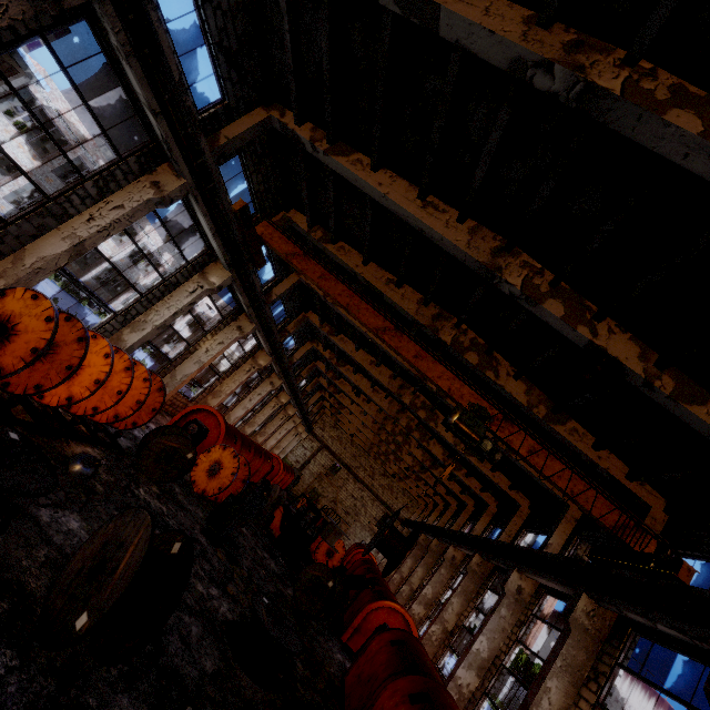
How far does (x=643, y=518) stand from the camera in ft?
37.3

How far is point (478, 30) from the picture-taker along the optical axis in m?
5.87

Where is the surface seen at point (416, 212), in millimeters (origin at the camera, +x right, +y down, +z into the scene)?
(1729, -4003, 9969)

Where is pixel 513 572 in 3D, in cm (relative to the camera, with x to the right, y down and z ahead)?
(643, 887, 1444)

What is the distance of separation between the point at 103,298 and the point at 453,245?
36904mm

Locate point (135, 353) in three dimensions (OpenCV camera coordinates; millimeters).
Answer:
(-20579, -156, 33344)

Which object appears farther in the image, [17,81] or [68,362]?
[17,81]

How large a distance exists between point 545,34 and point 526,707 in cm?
1515

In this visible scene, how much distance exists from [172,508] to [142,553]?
683 centimetres

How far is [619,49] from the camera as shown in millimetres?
5656

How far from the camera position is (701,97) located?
17.2 ft

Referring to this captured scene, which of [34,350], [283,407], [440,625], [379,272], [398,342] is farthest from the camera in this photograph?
[283,407]

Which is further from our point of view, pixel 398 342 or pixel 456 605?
pixel 456 605

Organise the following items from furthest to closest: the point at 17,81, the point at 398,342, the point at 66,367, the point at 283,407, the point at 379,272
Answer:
the point at 283,407, the point at 17,81, the point at 379,272, the point at 398,342, the point at 66,367

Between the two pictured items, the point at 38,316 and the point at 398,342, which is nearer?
the point at 38,316

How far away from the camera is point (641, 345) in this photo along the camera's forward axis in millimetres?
8594

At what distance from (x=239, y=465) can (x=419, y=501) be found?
36619 mm

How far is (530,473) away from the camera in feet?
52.7

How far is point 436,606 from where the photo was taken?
826 inches

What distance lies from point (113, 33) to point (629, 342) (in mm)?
13035

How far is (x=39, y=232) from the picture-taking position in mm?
9117

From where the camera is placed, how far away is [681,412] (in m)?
8.19

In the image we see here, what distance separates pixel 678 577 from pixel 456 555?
16.2 metres
